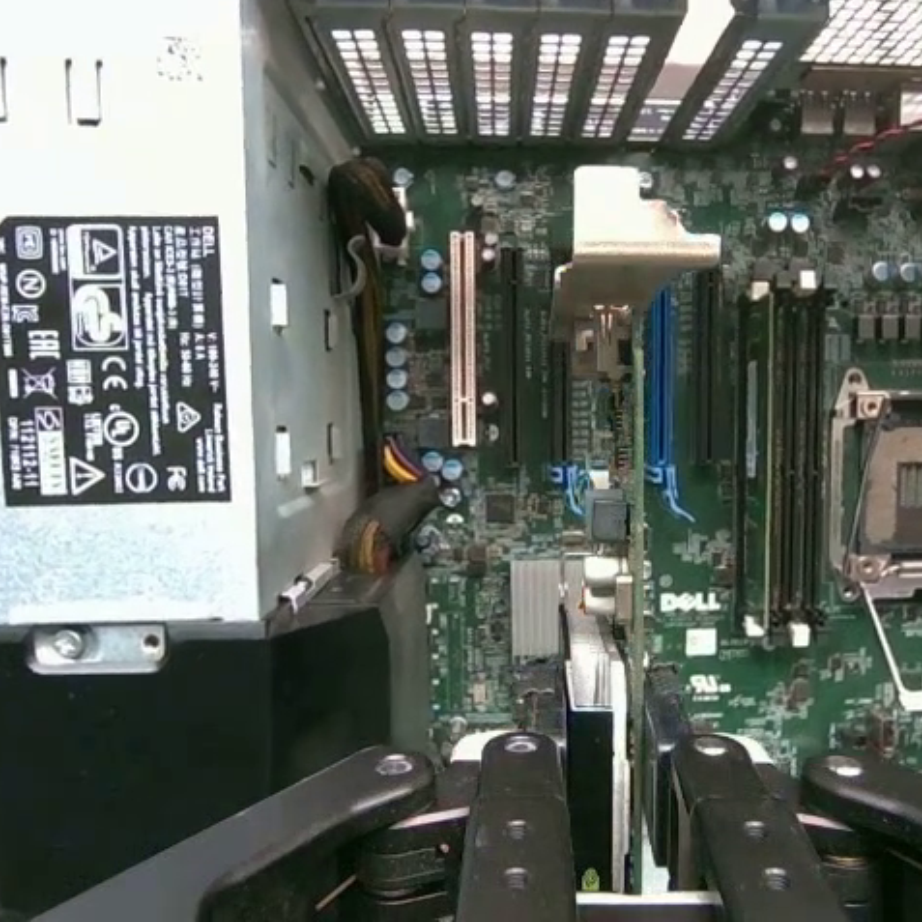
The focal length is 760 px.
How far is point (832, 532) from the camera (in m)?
0.333
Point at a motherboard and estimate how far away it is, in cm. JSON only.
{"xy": [835, 443], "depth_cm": 33.1}
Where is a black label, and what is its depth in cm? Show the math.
Position in the image: (105, 302)
Endpoints: (102, 216), (114, 504)
Size in pixels = sqrt((114 - 102)**2 + (504 - 216)**2) = 288 px
Actual size ~ 6.4 cm
Distance = focal length * actual size / size in pixels = 760 * 6.4 / 288 = 16.9 cm
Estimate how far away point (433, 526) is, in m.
0.322
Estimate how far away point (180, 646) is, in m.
0.174
